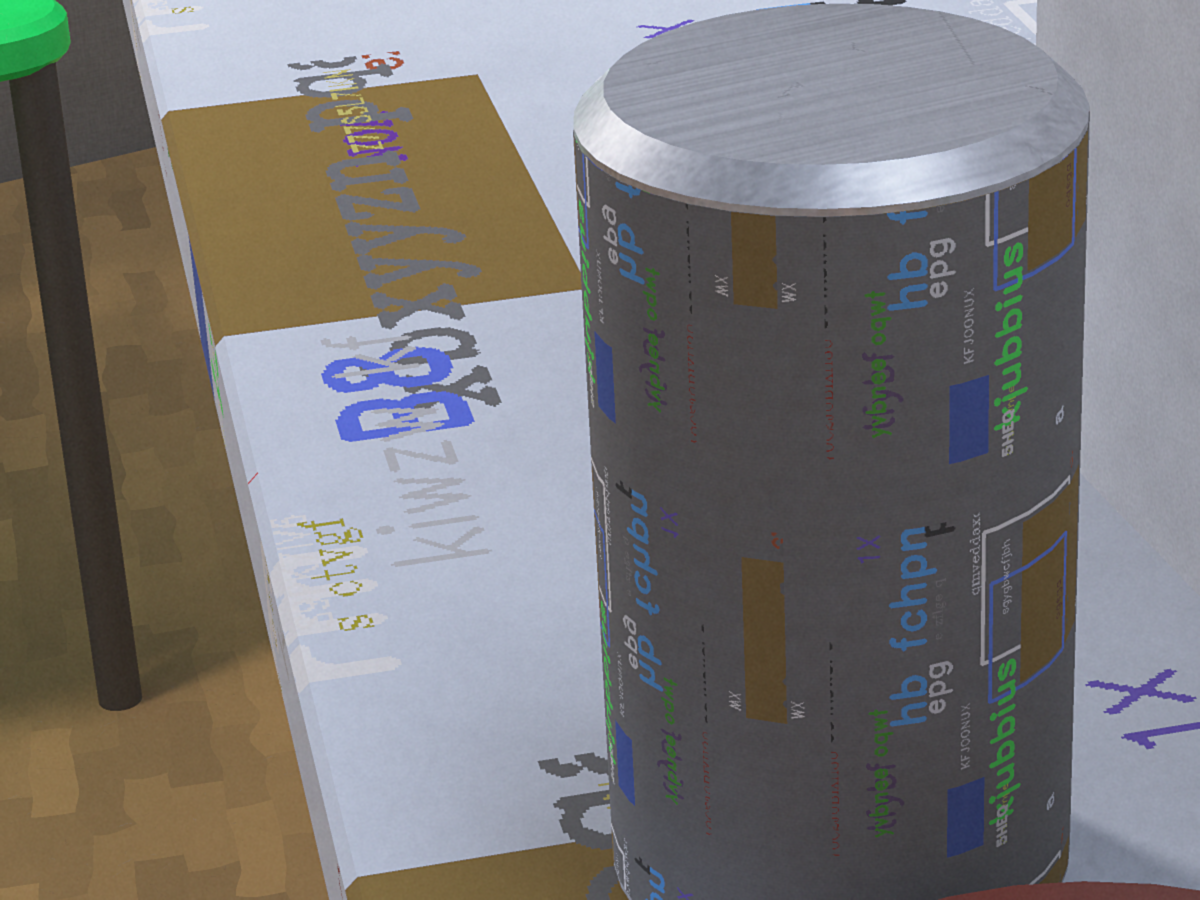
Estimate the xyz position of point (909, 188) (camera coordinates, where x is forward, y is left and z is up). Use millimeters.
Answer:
(365, -37, 31)

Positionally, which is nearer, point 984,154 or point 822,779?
point 984,154

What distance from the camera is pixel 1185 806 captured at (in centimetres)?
45.7

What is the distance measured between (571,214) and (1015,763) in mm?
282

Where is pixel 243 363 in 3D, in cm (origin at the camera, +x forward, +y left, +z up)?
(61.0, 7.1, 1.7)

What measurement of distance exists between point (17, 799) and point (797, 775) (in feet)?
5.003

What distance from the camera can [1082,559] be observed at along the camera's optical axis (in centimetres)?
52.4

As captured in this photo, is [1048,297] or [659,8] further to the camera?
[659,8]

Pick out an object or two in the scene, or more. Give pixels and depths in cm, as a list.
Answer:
- can [835,451]: 37.9 cm

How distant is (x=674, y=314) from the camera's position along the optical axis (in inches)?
14.91

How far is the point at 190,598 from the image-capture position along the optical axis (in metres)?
2.078

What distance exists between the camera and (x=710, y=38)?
1.335 feet

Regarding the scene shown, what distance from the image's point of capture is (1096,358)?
0.536 metres

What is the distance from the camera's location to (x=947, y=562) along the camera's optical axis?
0.389m

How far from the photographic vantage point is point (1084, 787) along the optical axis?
18.21 inches

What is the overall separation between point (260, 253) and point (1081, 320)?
29.6cm

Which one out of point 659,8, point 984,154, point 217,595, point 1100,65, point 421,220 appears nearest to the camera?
point 984,154

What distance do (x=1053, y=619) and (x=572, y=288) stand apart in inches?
9.56
